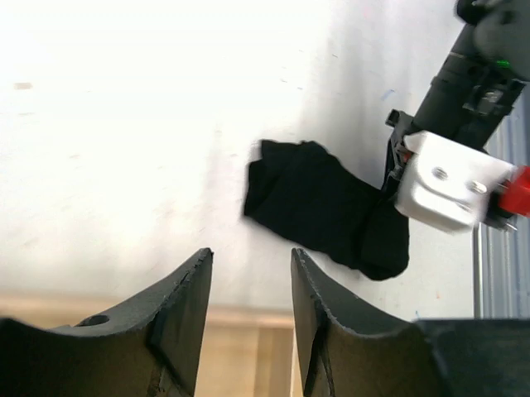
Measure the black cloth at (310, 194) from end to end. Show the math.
Physical span ≈ 16.7 cm
Opposite edges: (249, 164), (407, 243)
Span in the image = sqrt((407 - 249)^2 + (243 - 164)^2) = 177 px
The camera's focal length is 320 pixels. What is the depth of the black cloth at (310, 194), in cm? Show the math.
Distance = focal length * physical span / span in the image = 320 * 16.7 / 177 = 30.2 cm
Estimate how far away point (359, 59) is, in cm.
38.3
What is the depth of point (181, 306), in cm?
9.1
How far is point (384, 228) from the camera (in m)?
0.304
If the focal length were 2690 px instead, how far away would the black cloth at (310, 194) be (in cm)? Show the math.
Distance = focal length * physical span / span in the image = 2690 * 16.7 / 177 = 253.8 cm
